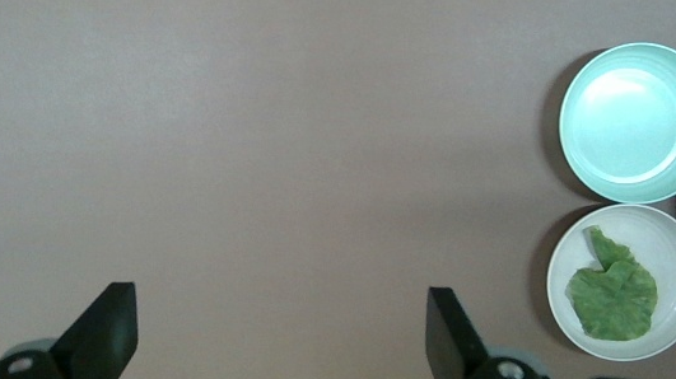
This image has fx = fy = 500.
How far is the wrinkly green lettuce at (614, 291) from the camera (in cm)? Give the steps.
True size ≈ 11.7 cm
Edge pixels: (597, 338), (630, 251)
Apparent size = sqrt((630 - 597)^2 + (338 - 251)^2) = 93 px
Distance from the camera = focal length * true size / apparent size = 500 * 11.7 / 93 = 62.9 cm
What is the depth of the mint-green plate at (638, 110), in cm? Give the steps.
True size ≈ 19.6 cm
Edge pixels: (637, 43), (637, 202)
Apparent size = 202 - 43 = 159 px
Distance from the camera = focal length * true size / apparent size = 500 * 19.6 / 159 = 61.6 cm
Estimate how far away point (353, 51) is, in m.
0.611
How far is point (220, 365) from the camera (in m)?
0.621
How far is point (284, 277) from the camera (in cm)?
61.9
